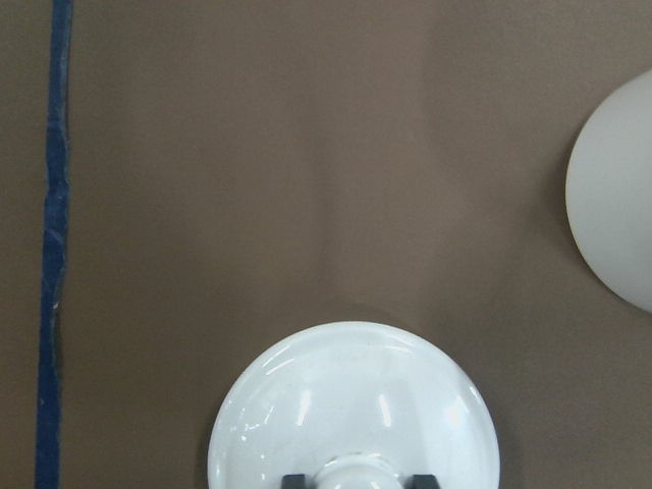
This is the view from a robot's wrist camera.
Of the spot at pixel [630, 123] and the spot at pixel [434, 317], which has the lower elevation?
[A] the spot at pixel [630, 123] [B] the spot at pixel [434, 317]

B

